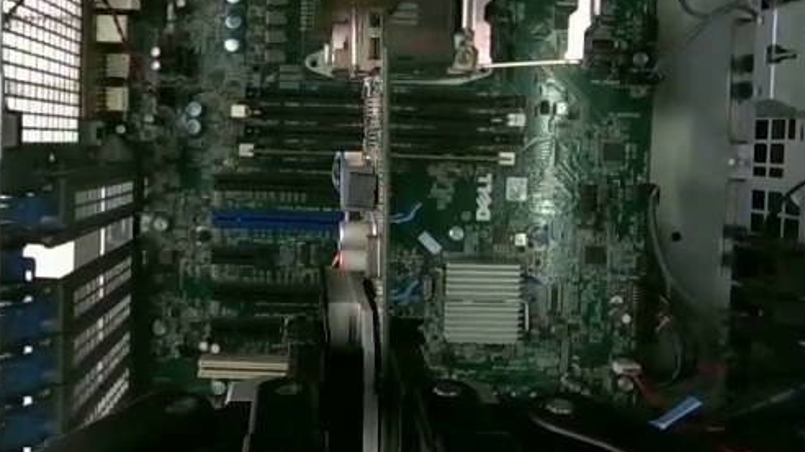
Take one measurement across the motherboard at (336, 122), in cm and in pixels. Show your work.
Actual span ≈ 29.8 cm
Edges: (111, 122), (651, 124)
Span in pixels = sqrt((651 - 111)^2 + (124 - 122)^2) = 540 px
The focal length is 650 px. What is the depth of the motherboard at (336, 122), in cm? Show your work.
Depth = focal length * actual span / span in pixels = 650 * 29.8 / 540 = 35.9 cm
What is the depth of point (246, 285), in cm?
35.9
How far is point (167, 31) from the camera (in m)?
0.357
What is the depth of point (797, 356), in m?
0.286
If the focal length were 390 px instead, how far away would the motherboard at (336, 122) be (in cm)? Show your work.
Depth = focal length * actual span / span in pixels = 390 * 29.8 / 540 = 21.5 cm
